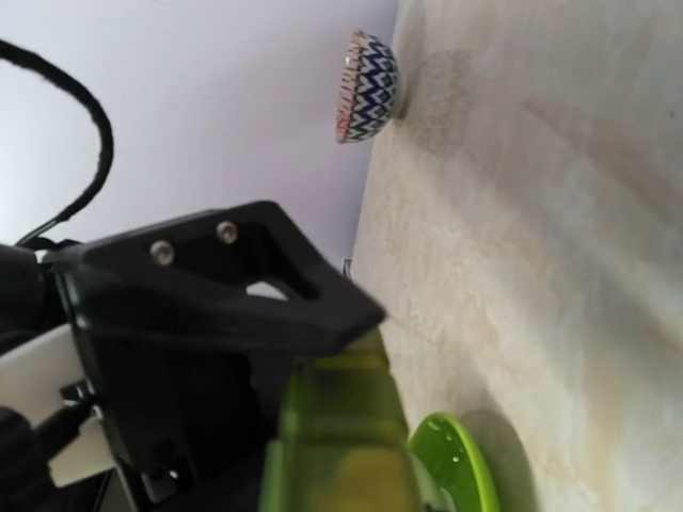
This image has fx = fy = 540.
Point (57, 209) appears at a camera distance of 72.8 cm.
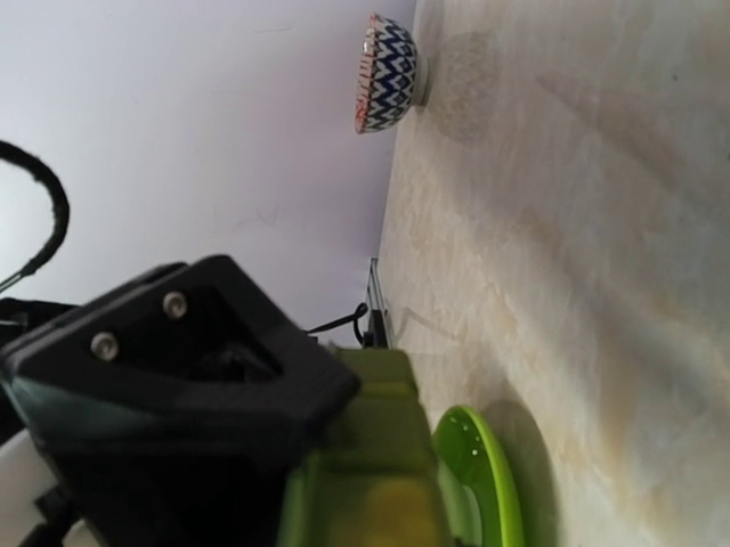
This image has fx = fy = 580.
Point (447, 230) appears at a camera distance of 40.9 cm.
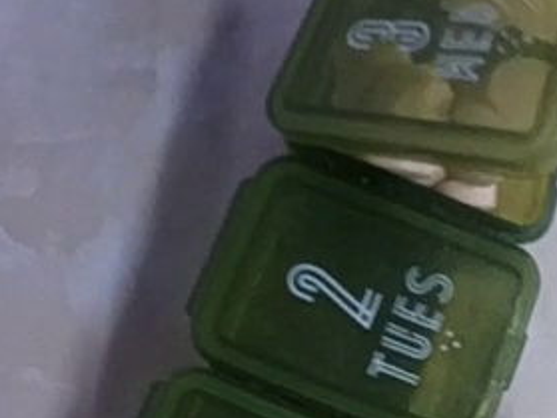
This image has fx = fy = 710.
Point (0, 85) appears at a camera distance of 12.3 cm.
